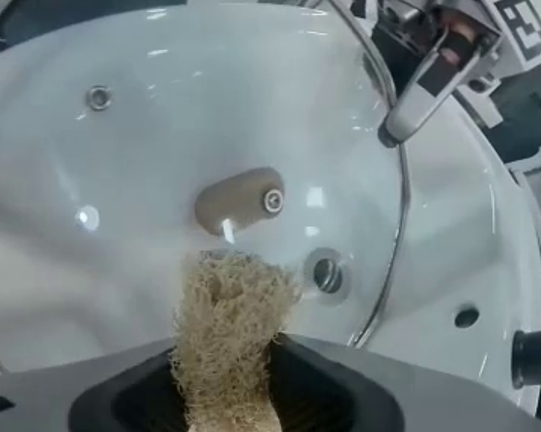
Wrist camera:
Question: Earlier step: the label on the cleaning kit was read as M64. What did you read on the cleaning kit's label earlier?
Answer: M64

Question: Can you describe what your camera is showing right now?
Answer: A rough, fibrous tan scrubber is held in a gripper over a glossy white sink, with a metal faucet and another gripper's tip near the top right.

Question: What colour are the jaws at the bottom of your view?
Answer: They are black and grey.

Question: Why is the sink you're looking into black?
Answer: It isn't black; it's white.

Question: Could you estimate how far point (284, 378) is from the camera? Answer in a sentence.
Answer: The photo places point (284, 378) at a depth of 8.1 cm.

Question: I need to know if the tan loofah scrubber at pixel (230, 339) is closer than 5.2 cm to the camera. True or false?
Answer: False.

